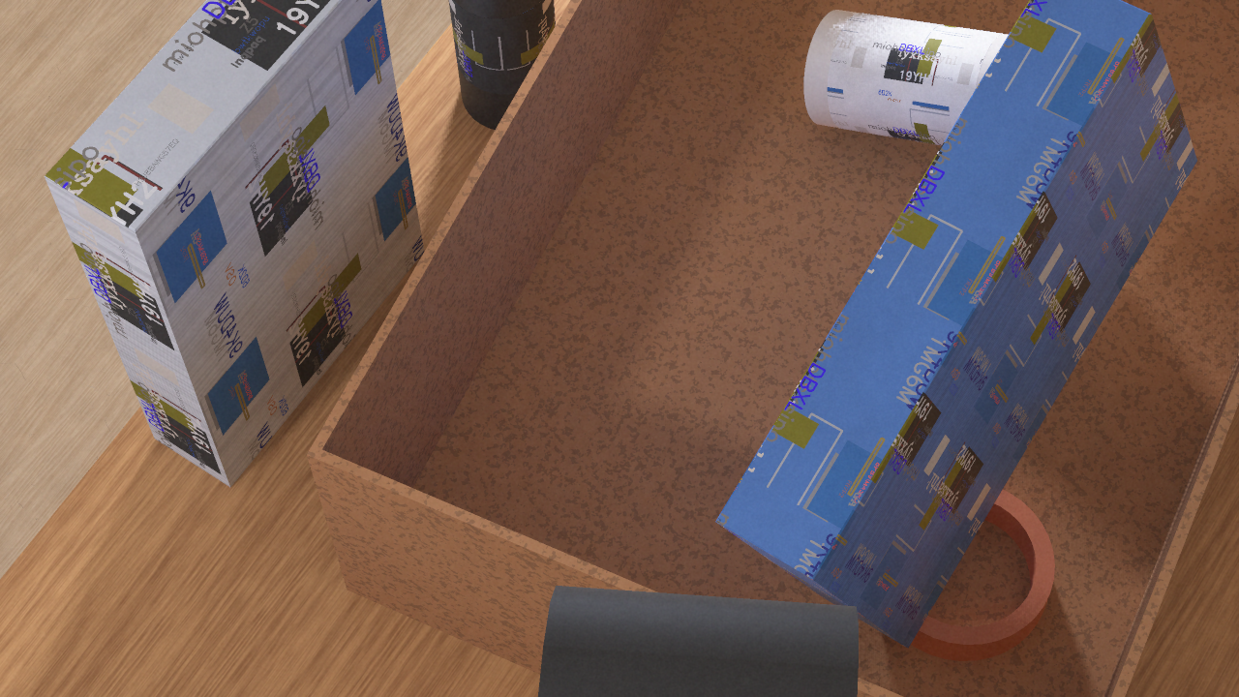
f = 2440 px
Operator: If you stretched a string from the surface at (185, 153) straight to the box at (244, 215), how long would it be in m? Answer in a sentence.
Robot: My estimate is 0.07 meters.
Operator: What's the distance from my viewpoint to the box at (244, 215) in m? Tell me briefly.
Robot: About 1.20 meters from the camera.
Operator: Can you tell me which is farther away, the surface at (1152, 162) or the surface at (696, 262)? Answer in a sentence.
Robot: That's the surface at (696, 262).
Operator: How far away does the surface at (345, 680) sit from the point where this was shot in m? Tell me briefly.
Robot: 1.31 meters or so.
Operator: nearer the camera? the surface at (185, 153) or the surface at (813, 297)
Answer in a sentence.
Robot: The surface at (185, 153) is closer.
